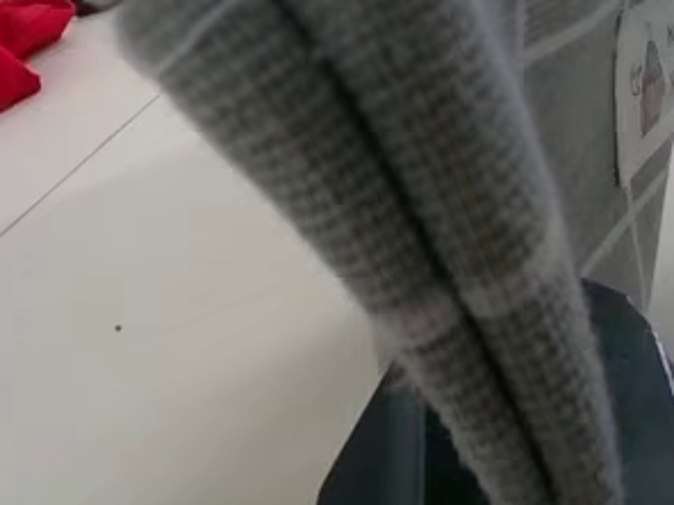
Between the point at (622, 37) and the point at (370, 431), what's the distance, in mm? 72 millimetres
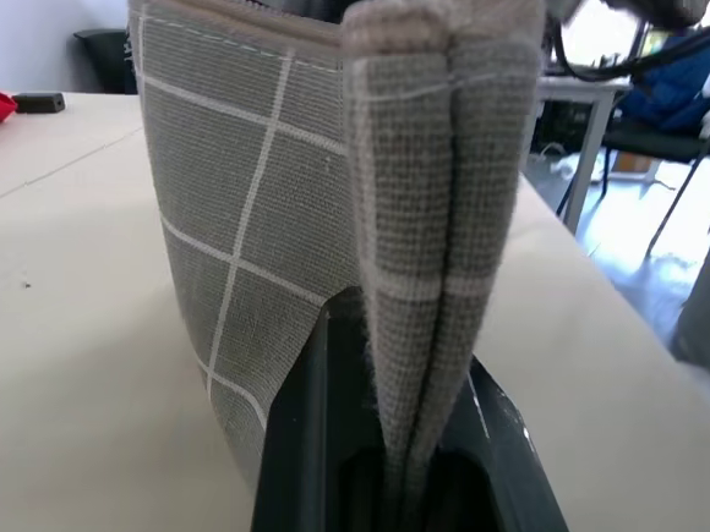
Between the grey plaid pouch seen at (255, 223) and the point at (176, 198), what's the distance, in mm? 25 millimetres
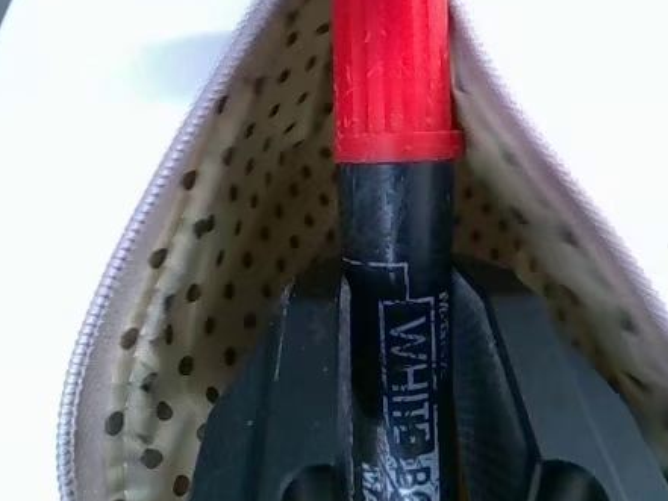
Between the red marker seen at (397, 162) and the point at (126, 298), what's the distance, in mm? 46 millimetres
